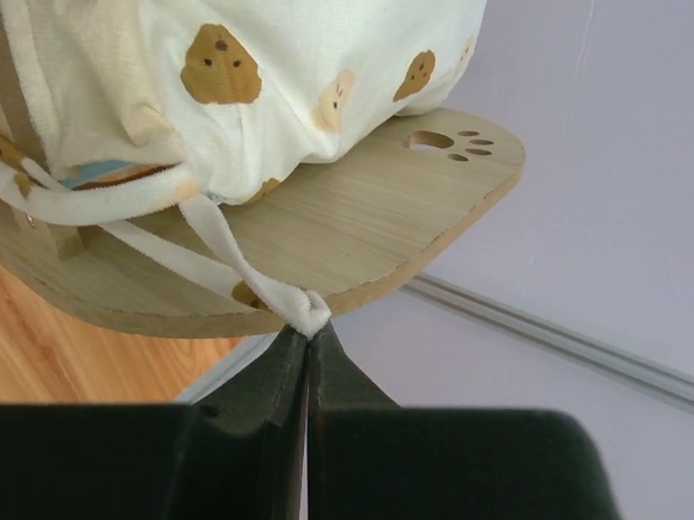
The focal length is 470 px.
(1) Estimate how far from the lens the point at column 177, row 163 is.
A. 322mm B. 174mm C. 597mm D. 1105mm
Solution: B. 174mm
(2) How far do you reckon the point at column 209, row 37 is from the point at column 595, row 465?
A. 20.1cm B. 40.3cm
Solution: A. 20.1cm
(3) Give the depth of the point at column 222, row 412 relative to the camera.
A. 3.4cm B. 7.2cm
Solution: B. 7.2cm
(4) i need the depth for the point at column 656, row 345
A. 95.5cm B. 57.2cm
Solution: B. 57.2cm
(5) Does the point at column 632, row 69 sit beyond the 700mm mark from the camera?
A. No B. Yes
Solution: A. No
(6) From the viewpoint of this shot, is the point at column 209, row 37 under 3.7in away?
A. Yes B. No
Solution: B. No
